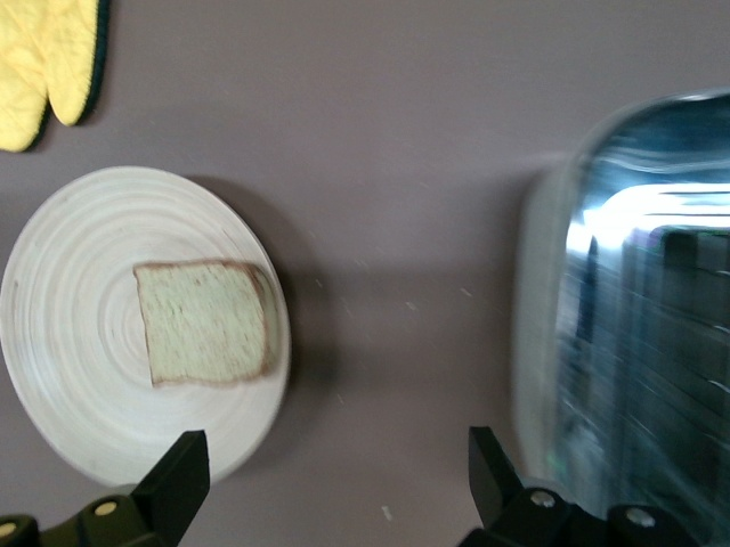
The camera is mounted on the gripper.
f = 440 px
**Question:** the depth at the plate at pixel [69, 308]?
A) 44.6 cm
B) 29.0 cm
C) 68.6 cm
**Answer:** A

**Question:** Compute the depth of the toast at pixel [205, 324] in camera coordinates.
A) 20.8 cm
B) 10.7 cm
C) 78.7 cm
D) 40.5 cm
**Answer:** D

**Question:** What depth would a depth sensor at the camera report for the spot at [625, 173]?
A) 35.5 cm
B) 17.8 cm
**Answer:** B

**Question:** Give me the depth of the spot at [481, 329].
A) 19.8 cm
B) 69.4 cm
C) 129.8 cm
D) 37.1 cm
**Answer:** D

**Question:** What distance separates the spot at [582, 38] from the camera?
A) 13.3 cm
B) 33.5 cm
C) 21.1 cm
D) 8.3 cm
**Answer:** B

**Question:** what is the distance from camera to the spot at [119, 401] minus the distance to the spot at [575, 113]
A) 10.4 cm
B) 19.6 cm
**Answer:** A

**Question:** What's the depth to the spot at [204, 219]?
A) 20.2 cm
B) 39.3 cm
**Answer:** B

